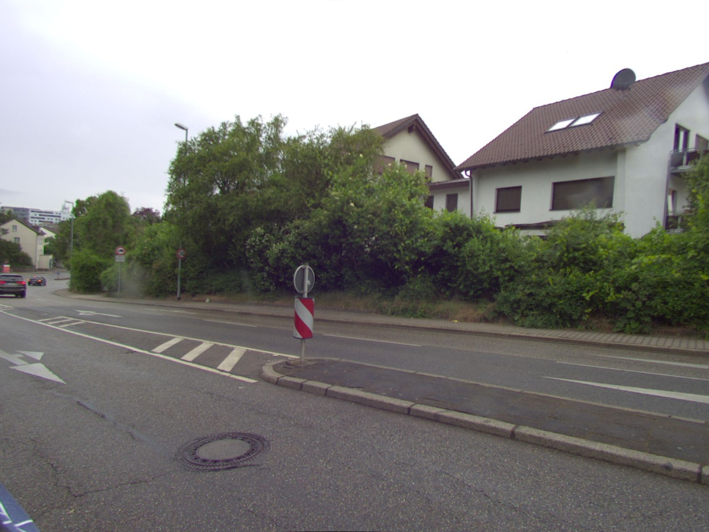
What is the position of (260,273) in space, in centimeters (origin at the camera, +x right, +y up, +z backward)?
(-464, -37, -2163)

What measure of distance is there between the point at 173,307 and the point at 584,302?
1936cm

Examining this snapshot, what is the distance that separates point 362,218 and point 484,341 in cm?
806

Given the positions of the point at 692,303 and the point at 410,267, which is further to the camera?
the point at 410,267

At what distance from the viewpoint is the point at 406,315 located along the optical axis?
15928 millimetres

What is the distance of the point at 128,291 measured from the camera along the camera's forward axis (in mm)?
32052

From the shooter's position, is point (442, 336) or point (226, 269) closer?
point (442, 336)

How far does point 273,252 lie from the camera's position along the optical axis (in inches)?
775

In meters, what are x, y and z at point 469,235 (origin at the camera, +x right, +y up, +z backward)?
(4.07, 1.06, -15.94)

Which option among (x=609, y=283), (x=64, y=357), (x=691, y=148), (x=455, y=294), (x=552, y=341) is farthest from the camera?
(x=691, y=148)

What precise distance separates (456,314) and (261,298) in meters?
10.4

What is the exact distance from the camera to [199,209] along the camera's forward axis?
72.0 ft

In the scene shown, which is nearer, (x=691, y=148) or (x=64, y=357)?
(x=64, y=357)

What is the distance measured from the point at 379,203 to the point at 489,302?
6.03m

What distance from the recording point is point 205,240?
2373 centimetres

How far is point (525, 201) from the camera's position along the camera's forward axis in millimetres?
23584

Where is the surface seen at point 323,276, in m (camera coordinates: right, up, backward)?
(-1.36, -0.44, -18.92)

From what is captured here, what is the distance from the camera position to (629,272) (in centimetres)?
1204

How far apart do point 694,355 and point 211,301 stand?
21006 millimetres

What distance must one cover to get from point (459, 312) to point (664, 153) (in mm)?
14275

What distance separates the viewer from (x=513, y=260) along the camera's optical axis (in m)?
14.7

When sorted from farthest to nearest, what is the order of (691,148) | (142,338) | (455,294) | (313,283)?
(691,148) > (313,283) > (455,294) > (142,338)

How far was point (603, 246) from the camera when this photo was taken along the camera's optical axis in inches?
497
